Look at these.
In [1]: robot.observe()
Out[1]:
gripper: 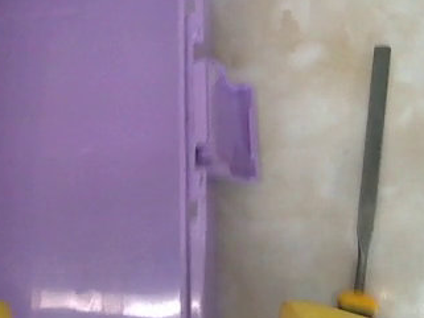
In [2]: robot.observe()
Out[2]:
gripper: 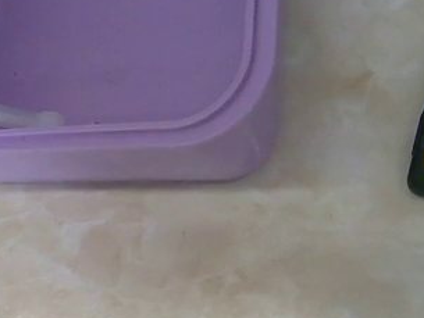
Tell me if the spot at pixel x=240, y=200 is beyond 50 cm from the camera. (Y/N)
N

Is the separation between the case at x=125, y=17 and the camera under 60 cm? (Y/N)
Y

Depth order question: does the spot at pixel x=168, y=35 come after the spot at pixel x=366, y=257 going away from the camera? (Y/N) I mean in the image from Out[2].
Y

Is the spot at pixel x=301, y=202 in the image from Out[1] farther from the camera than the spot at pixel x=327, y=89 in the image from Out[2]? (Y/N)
Y

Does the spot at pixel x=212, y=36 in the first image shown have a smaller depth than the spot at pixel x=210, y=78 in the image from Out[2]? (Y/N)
N

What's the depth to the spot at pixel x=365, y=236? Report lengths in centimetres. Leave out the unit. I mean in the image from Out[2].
19.8

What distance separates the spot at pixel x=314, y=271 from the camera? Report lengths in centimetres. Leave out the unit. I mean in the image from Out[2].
19.8

